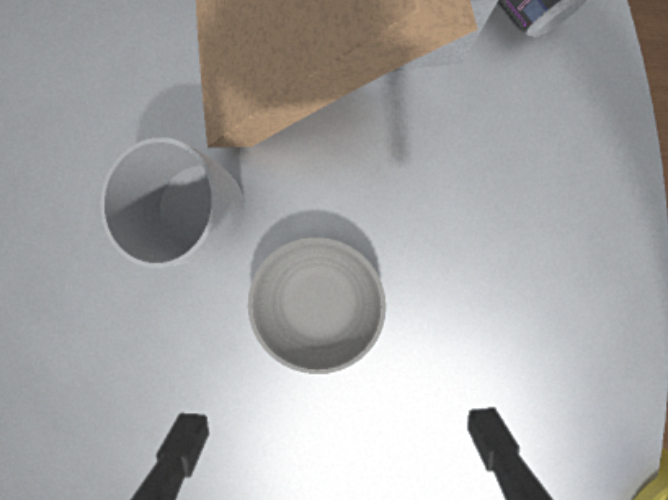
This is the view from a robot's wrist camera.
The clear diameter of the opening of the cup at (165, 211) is 6.3 centimeters.
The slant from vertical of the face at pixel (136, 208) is 3 deg.
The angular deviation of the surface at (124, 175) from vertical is 1 deg.
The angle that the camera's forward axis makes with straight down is 4 deg.
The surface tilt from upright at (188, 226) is 90 deg.
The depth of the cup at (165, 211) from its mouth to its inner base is 6.7 centimeters.
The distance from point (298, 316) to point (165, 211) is 11.1 centimeters.
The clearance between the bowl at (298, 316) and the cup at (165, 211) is 2.5 centimeters.
